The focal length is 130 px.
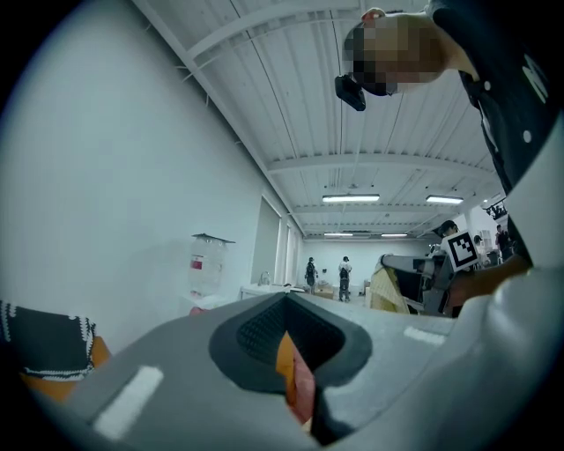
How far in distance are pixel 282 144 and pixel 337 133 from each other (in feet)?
2.658

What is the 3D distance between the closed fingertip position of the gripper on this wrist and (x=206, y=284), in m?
1.001

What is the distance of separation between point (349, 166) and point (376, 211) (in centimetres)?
199.4

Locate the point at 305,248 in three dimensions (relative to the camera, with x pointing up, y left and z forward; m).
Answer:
(-0.840, -0.876, 4.948)

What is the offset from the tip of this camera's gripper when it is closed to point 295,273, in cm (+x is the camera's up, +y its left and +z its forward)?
(-152.9, -44.6, 422.2)

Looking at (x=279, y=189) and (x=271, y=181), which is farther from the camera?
(x=279, y=189)

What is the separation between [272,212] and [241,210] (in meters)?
1.478

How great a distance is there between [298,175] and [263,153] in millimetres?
829

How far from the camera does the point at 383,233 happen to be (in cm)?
400.8

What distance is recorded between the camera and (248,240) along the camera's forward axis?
1.910 meters

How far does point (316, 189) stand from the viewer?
9.445 feet

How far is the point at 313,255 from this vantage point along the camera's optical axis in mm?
4796

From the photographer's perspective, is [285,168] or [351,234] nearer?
[285,168]

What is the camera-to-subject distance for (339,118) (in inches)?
50.42

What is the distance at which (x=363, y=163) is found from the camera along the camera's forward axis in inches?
65.07

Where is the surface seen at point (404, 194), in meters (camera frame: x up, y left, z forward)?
(0.760, -2.835, 2.412)

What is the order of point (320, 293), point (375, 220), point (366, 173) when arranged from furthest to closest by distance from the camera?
point (375, 220) → point (320, 293) → point (366, 173)

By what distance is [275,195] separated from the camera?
2991mm

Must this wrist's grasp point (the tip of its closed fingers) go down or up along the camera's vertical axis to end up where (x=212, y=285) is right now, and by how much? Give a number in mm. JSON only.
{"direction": "down", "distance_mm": 394}

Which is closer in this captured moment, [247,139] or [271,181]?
[247,139]

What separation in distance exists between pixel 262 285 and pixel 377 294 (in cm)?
209.9

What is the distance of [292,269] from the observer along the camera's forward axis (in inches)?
168.57

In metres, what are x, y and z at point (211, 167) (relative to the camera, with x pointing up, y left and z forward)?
(0.627, 0.745, 1.248)

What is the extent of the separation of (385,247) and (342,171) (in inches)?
148.11

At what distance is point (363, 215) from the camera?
143.72 inches

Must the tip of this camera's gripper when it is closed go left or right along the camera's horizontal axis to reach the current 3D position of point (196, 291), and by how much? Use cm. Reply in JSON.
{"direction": "left", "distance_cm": 63.1}

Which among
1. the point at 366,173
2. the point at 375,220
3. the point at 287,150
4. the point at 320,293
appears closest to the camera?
the point at 287,150
